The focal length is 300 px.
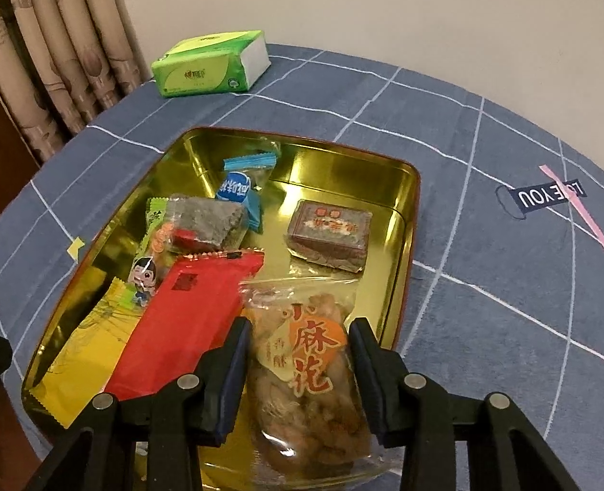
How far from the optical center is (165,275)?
0.536 ft

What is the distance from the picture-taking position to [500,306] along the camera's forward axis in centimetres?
16.5

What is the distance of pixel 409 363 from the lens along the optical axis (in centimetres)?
15.2

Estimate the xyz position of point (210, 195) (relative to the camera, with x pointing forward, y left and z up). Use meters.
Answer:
(0.233, 0.075, 0.041)

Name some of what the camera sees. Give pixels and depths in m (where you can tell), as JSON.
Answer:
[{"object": "tabletop", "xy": [515, 284], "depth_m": 0.172}, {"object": "gold tray", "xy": [401, 231]}, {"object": "green tissue pack", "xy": [209, 64], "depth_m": 0.294}]

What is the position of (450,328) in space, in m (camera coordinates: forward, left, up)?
(0.161, -0.092, -0.051)

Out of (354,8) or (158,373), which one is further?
(354,8)

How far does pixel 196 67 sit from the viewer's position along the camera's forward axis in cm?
30.0

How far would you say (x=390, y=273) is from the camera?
0.604 feet

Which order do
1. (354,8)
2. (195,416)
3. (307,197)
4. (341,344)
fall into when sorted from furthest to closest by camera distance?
(354,8) > (307,197) > (341,344) > (195,416)

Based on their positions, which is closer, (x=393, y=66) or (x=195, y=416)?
(x=195, y=416)

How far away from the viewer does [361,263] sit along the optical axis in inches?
6.93

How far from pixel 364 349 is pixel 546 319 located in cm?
16.9

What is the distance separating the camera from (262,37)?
0.329 metres

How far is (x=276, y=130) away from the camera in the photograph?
27.3 cm

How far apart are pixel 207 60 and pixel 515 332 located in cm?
40.1

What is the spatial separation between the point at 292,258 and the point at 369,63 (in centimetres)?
33.6

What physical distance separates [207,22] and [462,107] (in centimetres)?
50.7
